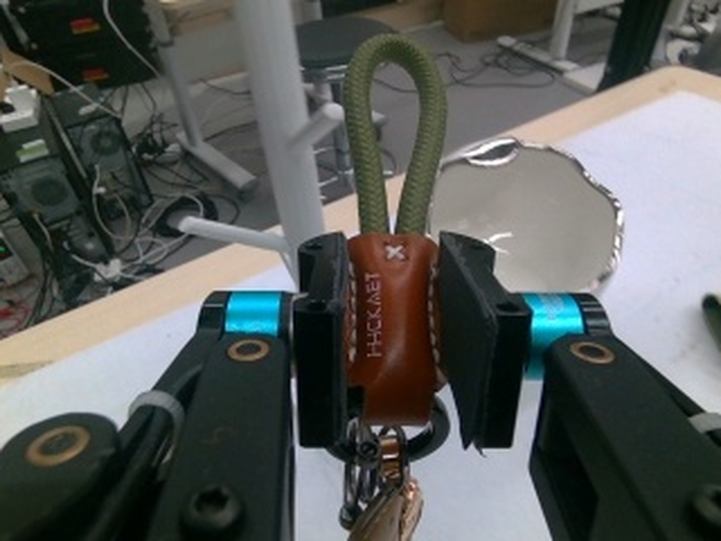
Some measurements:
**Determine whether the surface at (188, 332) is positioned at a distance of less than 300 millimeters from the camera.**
no

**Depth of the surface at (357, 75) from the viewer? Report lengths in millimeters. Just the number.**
127

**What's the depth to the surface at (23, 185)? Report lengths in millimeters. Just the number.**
1173

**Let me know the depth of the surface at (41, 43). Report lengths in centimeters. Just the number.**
208.5

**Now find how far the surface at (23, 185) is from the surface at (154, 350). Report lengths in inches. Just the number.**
42.9

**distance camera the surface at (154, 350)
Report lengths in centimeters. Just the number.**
36.1

